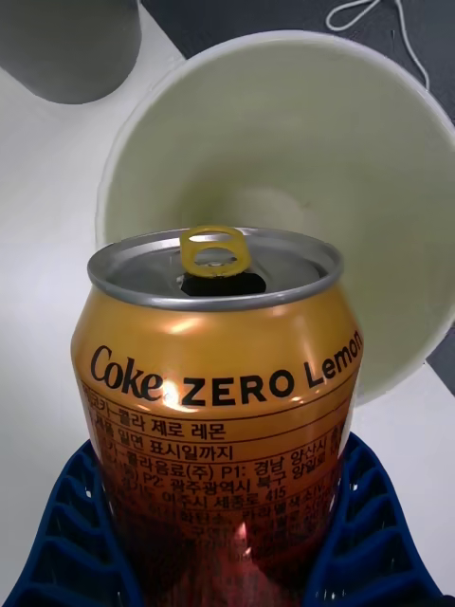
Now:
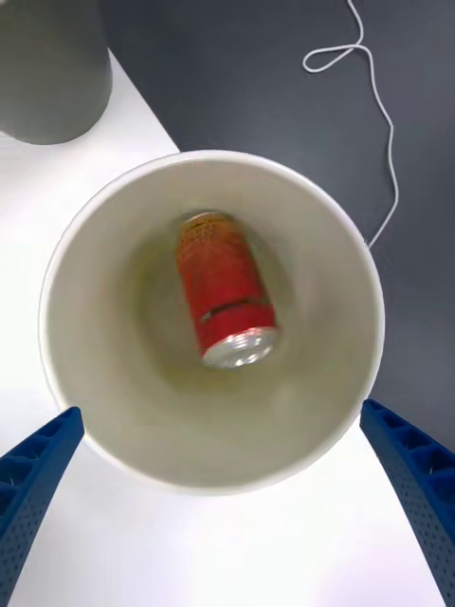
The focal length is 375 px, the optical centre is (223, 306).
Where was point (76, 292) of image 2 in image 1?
[131, 216]
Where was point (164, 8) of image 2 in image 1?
out of view
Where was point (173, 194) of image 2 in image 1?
[226, 106]
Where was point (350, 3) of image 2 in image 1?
out of view
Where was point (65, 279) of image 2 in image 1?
[121, 195]
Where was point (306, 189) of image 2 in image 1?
[379, 66]
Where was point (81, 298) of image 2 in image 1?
[137, 224]
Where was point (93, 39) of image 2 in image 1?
out of view
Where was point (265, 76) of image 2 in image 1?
[301, 11]
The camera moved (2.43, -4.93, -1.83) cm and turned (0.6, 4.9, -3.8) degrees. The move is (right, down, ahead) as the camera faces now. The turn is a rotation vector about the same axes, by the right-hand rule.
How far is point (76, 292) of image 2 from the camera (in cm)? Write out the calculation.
In image 1: (131, 216)
Lens distortion: small
With the camera's turn undone = (131, 216) rotated by (-0.6, -4.9, 3.8) degrees = (103, 211)
Shift in y = 211 - 292 = -81 px
Pixels from centre = 211 - 306 = -95 px
Depth = (focal length × move down - pixels from centre × move ahead) / shift = (375 × (-4.93) - (-95) × (-1.83)) / (-81) = (-1848.75 - 173.85) / (-81) = -2022.6 / (-81) = 25.0 cm
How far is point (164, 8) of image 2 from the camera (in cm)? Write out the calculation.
In image 1: out of view, so can't triangulate
Depth by eye ≈ 44.9 cm
